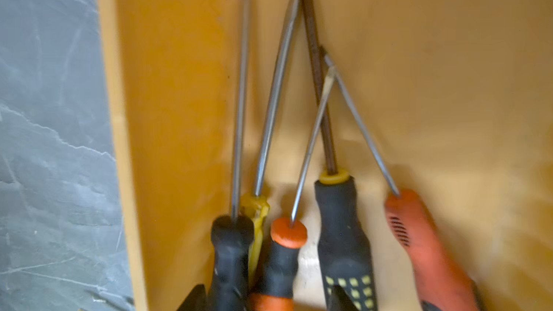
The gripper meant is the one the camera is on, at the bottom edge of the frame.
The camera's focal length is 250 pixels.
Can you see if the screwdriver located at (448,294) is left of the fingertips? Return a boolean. false
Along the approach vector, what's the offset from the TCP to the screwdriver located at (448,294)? about 11 mm
